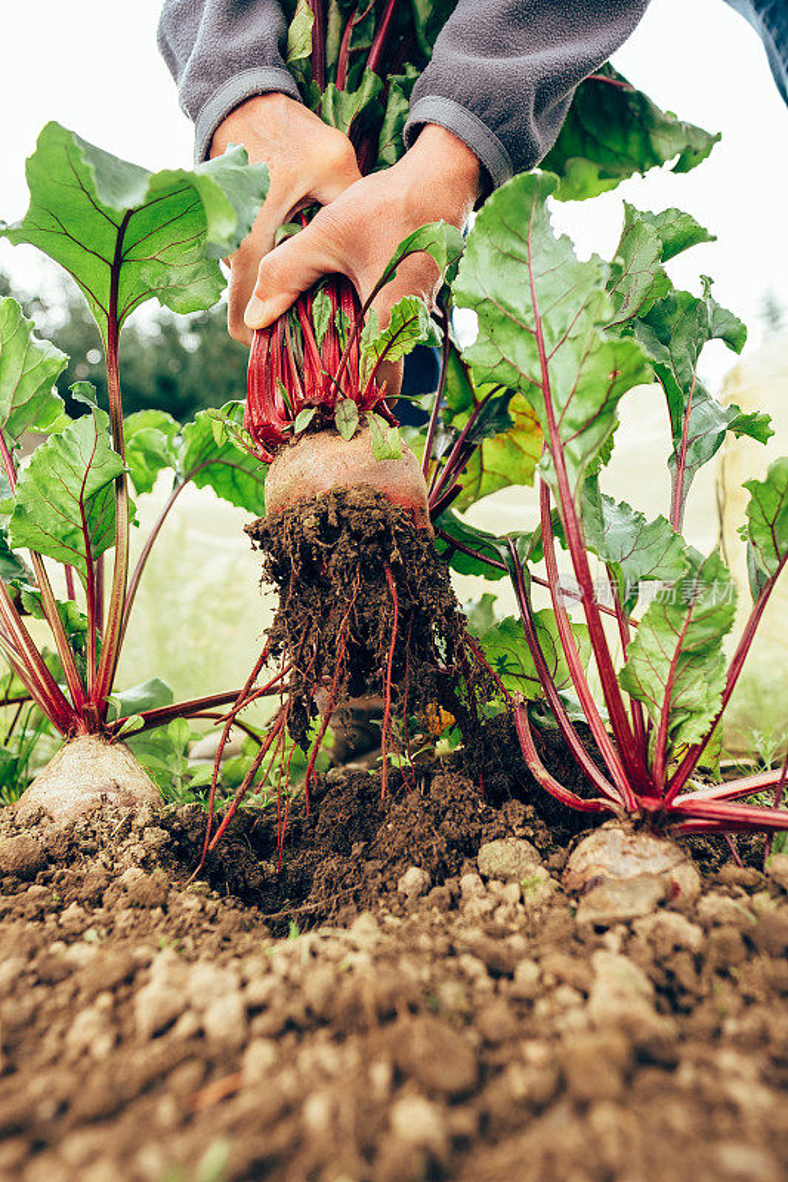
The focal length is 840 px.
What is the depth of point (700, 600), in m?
0.364
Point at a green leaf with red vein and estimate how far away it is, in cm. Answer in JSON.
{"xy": [546, 325], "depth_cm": 39.4}
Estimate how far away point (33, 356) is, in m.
0.573
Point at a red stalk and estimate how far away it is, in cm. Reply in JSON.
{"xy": [586, 574], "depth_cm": 39.5}
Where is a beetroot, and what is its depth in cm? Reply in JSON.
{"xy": [346, 551], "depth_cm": 45.2}
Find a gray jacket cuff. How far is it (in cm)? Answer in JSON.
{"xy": [235, 98], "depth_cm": 53.1}
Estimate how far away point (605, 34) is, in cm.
53.1
